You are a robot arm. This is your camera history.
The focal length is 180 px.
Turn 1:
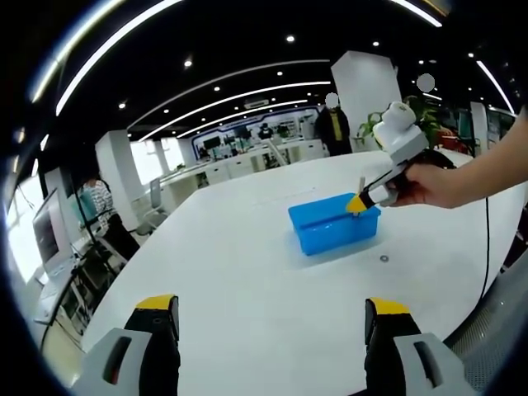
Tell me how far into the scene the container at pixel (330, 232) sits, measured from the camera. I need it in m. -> 0.29 m
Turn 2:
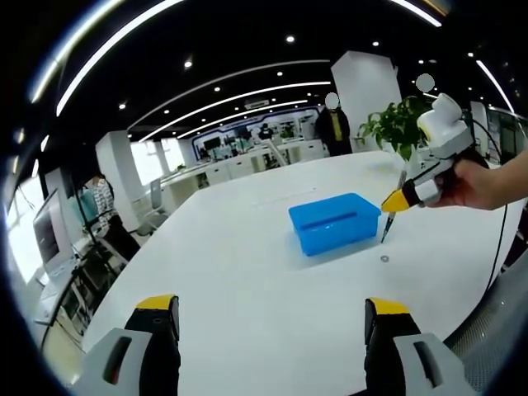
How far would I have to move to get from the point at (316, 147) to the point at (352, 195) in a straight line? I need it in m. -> 2.44 m
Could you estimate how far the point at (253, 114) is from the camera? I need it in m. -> 4.68 m
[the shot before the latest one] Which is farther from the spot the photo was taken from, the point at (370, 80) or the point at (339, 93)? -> the point at (339, 93)
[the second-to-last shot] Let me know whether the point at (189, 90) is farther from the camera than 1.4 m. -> yes
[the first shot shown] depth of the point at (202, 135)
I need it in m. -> 5.03 m
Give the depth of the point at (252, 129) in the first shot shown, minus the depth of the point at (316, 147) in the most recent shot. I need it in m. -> 2.29 m
